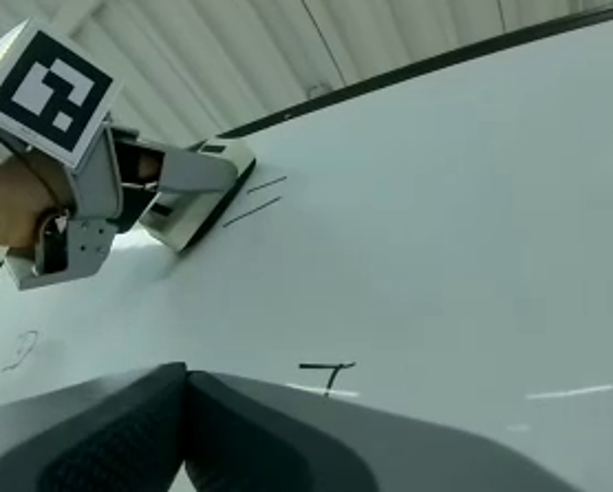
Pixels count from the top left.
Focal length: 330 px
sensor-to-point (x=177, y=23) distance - 124 cm
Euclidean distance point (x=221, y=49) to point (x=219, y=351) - 155 cm
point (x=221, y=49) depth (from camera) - 136 cm
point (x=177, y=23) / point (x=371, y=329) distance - 161 cm
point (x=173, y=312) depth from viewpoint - 23 cm
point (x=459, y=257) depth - 17 cm
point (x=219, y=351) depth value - 20 cm
